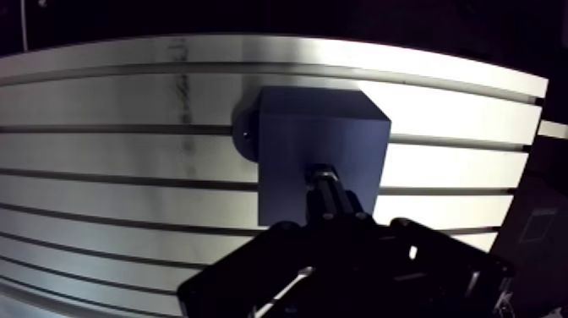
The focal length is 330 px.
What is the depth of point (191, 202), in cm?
28.2
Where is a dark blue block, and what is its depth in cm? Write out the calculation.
Position in the image: (324, 127)
Edges: (259, 156), (384, 156)
Size in pixels = 384 - 259 = 125 px
Actual size ~ 7.3 cm
Depth = focal length * actual size / size in pixels = 330 * 7.3 / 125 = 19.3 cm
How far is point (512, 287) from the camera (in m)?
1.749
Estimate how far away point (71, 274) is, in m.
0.344
